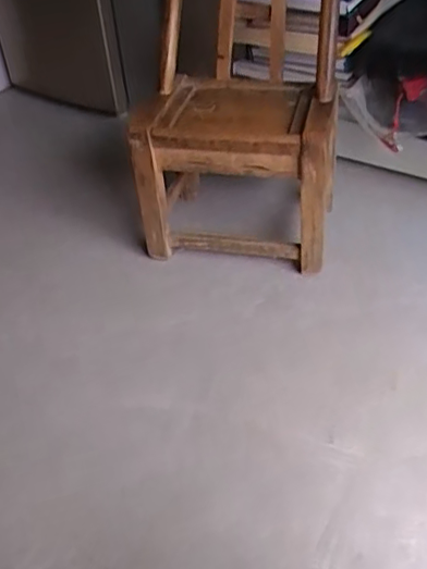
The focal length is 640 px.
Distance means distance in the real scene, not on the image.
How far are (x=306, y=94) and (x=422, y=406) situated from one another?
623 millimetres

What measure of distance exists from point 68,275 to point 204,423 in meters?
0.485

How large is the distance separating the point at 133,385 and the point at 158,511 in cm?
21.6

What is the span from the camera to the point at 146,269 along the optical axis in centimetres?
139.8

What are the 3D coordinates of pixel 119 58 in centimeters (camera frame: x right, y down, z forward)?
(-26.3, -63.2, 174.2)

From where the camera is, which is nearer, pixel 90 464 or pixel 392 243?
pixel 90 464

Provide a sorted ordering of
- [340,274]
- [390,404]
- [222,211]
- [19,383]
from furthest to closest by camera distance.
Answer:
[222,211]
[340,274]
[19,383]
[390,404]

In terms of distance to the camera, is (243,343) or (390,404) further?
(243,343)

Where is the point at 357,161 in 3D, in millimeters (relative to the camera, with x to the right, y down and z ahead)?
(358, -305, 1559)

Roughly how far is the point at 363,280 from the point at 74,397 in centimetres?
60.4

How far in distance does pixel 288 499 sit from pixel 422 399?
27.3cm

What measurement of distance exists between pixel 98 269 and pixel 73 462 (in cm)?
43.1

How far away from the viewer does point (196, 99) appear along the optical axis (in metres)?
1.277

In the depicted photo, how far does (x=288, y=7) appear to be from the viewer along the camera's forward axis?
126.0 cm

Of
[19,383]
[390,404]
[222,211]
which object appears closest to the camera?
[390,404]

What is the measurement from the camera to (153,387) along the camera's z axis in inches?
44.96

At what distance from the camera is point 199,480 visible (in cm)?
110.2

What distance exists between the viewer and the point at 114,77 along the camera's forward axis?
1.817 metres

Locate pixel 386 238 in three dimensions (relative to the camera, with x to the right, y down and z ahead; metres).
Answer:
(0.373, -0.099, 1.368)

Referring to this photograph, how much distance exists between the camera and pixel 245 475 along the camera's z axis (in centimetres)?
107.5

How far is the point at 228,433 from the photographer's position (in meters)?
1.092

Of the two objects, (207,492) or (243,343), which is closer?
(207,492)

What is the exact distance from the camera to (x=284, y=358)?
1168 millimetres
